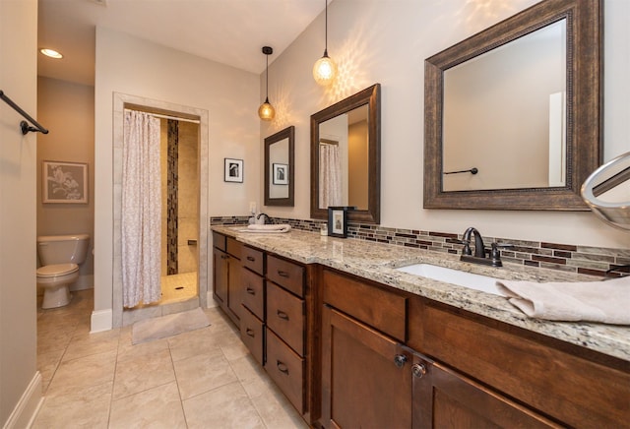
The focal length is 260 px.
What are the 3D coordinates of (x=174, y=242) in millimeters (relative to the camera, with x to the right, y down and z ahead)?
(-2181, 436, 4008)

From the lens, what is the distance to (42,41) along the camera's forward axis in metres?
2.56

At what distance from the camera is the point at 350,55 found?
187 cm

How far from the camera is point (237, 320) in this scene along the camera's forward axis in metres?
2.20

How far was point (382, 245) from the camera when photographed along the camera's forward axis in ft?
5.16

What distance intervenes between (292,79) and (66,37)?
7.32 ft

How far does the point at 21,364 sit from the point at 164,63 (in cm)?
265

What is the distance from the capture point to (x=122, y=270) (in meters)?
2.43

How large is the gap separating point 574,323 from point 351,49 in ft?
6.45

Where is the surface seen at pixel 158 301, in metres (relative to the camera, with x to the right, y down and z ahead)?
(-1.63, 0.91, 2.70)

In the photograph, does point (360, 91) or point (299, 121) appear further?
point (299, 121)

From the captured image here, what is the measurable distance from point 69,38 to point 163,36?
0.95 m

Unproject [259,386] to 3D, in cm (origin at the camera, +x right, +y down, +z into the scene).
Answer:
(-35, 109, 163)

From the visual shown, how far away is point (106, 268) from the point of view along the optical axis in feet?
7.78

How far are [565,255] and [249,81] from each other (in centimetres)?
327

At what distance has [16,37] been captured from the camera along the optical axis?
121 cm

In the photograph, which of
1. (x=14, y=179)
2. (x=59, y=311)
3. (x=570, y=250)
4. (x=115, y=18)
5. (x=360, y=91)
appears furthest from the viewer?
(x=59, y=311)

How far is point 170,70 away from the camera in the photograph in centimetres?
265

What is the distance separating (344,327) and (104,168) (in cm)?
256

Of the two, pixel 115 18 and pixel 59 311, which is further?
pixel 59 311

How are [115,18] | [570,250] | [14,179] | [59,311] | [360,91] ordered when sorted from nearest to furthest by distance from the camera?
1. [570,250]
2. [14,179]
3. [360,91]
4. [115,18]
5. [59,311]

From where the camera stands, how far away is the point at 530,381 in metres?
0.56

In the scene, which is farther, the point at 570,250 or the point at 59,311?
the point at 59,311
